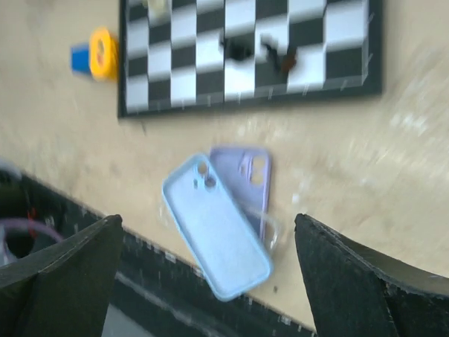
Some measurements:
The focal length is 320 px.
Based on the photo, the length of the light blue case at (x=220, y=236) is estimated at 159 millimeters.
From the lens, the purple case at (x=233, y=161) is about 371 millimeters away.
